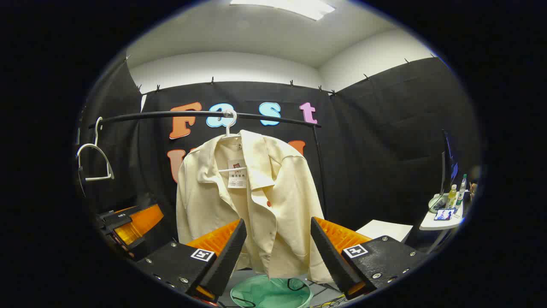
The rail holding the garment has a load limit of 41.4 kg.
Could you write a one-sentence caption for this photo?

A cream jacket hangs from a rail in front of a dark backdrop decorated with colourful letters.

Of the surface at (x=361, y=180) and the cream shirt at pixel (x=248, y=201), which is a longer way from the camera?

surface at (x=361, y=180)

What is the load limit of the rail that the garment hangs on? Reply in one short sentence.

The rail's load limit is 41.4 kg.

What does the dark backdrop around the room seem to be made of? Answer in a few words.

Black fabric

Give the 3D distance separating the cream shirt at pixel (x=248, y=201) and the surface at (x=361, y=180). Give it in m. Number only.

1.25

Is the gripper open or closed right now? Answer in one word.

Open

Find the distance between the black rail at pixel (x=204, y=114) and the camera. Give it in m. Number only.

0.35

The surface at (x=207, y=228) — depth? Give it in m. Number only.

0.33

